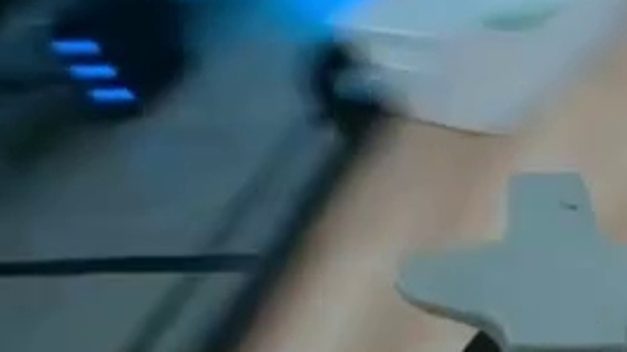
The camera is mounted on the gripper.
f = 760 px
distance from the surface at (390, 301) to the surface at (55, 26) is roughly 3.3m
The camera sees the surface at (41, 52) at a depth of 3.5m.
Going straight from the surface at (57, 26) to the surface at (388, 137) covers 3.1m.
The camera depth at the surface at (236, 43) is 3.8m.
In this photo, of the surface at (55, 26) and the surface at (534, 163), the more distant one is the surface at (55, 26).
The camera is separated from the surface at (390, 301) by 0.4m.
The camera sees the surface at (57, 26) at a depth of 3.4m.
From the lens, the surface at (388, 137) is about 0.6m away.
